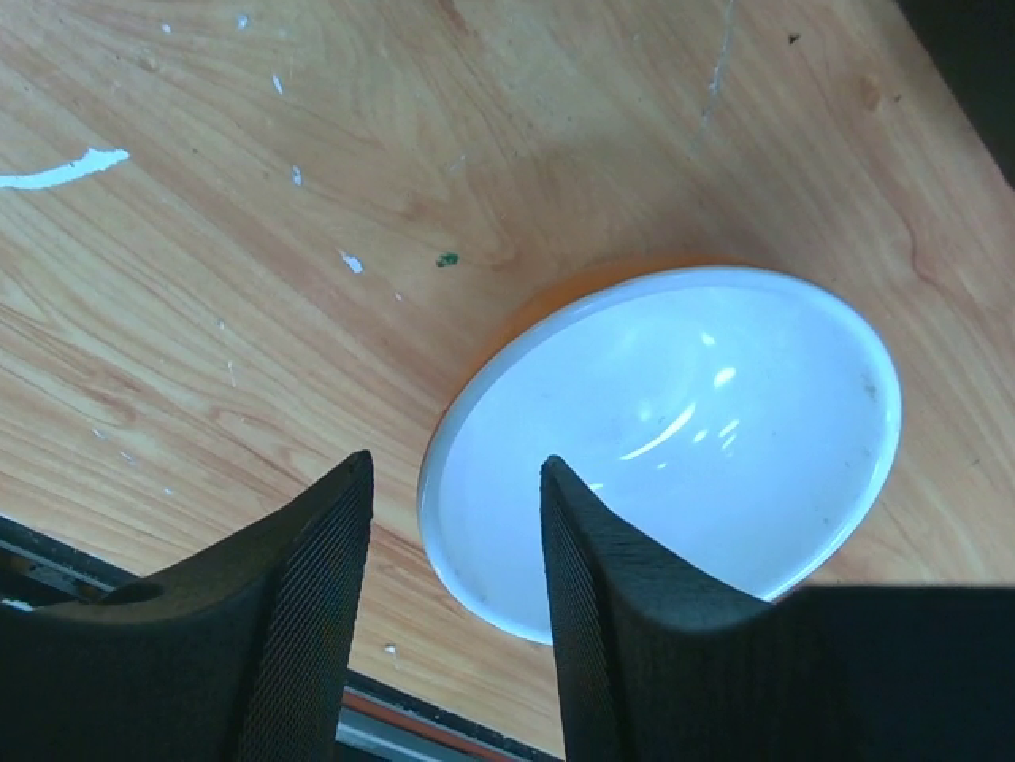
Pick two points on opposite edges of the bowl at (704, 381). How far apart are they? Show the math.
True size ≈ 11.4 cm
Edge pixels: (420, 492), (899, 400)
Size in the image = √((899 - 420)² + (492 - 400)²) = 488 px
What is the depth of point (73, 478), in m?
0.207
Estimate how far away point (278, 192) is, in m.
0.169
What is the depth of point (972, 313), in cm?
21.7
